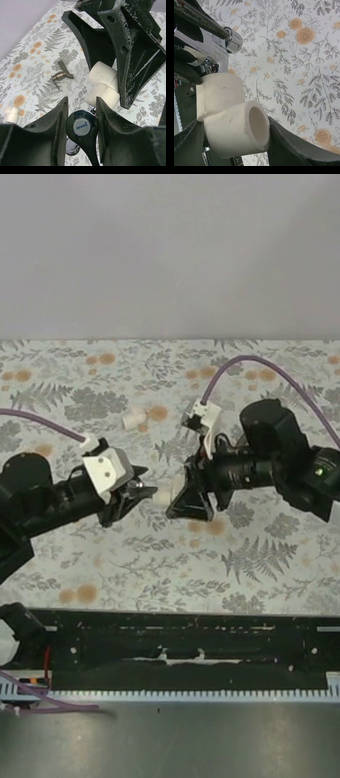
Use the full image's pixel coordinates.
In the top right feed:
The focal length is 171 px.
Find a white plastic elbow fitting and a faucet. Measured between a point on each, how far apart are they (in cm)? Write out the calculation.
White plastic elbow fitting: pixel (232, 118), depth ≈ 10.6 cm
Faucet: pixel (196, 39), depth ≈ 11.2 cm
Offset in the image plane ≈ 5.6 cm
Depth offset = 11.2 - 10.6 = 0.6 cm
Distance = √(offset in the image plane² + depth offset²) = √(5.6² + 0.6²) = 5.6 cm
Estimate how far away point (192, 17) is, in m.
0.097
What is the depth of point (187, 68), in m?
0.118
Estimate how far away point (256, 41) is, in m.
0.432
